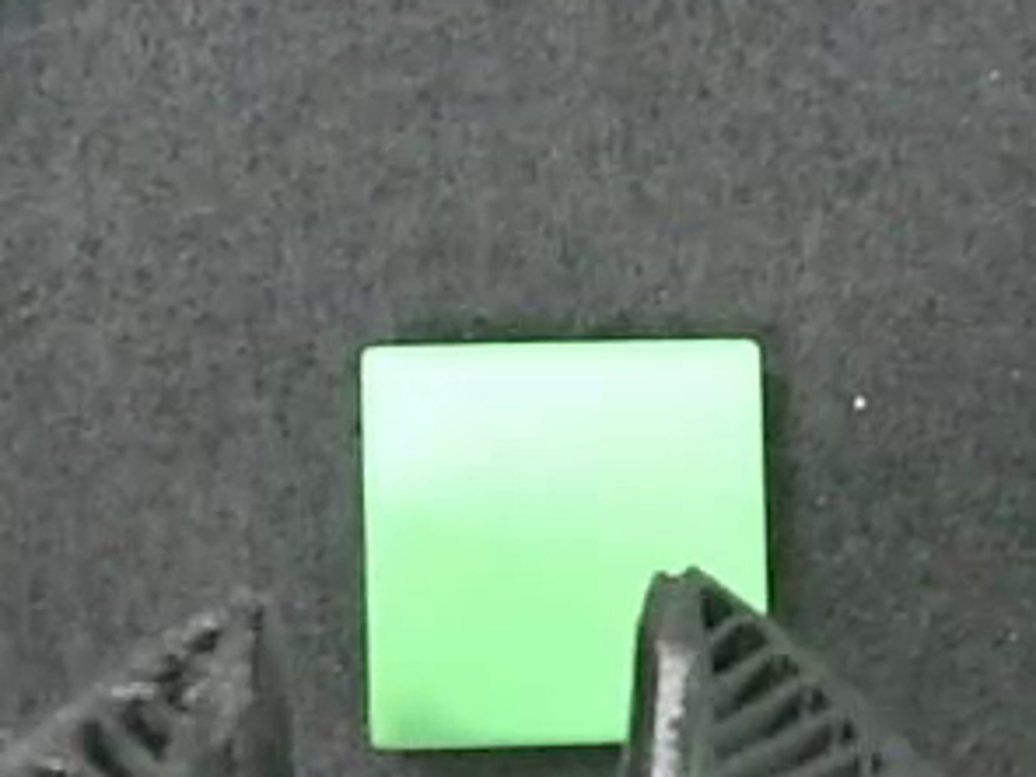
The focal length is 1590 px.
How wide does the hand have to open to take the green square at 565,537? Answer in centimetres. 3.6 cm
